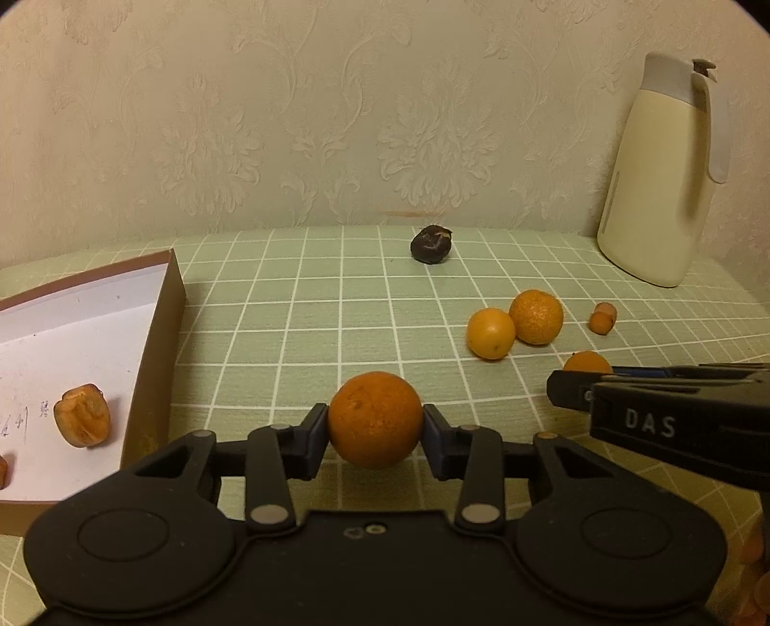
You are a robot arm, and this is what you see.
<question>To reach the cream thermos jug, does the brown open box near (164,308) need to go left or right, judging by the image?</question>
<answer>right</answer>
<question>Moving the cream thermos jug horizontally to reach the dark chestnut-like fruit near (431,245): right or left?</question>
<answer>left</answer>
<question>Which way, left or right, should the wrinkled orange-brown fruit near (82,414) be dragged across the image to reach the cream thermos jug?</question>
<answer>right</answer>
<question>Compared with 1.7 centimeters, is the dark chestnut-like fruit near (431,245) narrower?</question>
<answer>no</answer>
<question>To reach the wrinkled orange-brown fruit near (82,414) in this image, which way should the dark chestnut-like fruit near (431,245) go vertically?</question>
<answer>down</answer>
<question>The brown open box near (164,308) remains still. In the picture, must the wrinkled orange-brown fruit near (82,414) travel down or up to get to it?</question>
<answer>up</answer>
